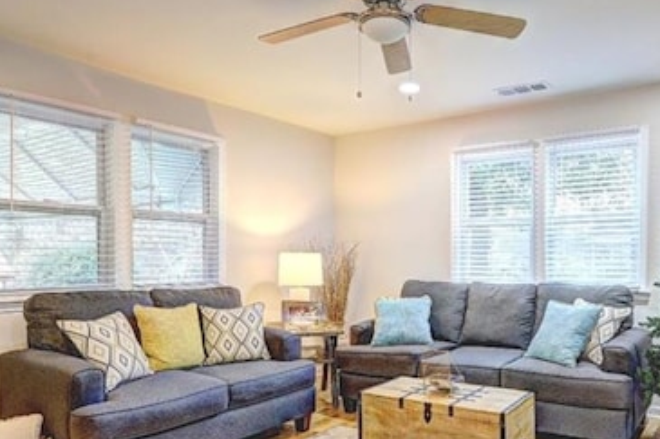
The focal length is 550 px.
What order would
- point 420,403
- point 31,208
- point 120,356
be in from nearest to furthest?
point 420,403 < point 120,356 < point 31,208

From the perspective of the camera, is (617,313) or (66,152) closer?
(617,313)

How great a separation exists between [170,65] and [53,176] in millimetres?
1051

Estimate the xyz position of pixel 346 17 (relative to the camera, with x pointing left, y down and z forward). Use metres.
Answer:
(-0.09, -0.88, 2.52)

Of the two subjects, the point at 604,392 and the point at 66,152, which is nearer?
the point at 604,392

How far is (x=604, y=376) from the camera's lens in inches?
117

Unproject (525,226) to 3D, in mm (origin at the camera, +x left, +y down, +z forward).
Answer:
(-1700, 61, 4586)

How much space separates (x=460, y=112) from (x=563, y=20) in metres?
1.99

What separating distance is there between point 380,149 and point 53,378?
3.59 m

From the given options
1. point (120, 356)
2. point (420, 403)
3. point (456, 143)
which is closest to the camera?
point (420, 403)

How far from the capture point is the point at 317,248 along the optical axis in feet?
18.6

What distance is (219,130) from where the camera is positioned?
16.2 feet

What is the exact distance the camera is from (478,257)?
4.85 meters

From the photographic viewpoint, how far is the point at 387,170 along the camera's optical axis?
18.1ft

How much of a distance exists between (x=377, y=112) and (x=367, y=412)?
2.93m

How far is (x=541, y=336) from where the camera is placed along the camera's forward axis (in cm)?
351

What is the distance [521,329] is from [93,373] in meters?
2.84

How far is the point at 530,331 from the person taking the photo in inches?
157

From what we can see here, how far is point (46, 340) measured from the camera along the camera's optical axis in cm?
342

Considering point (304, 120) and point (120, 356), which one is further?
point (304, 120)

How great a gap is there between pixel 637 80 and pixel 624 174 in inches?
27.5

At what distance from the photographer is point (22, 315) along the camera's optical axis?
3689mm

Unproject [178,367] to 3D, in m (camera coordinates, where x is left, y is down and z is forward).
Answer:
(0.93, 0.94, 3.58)
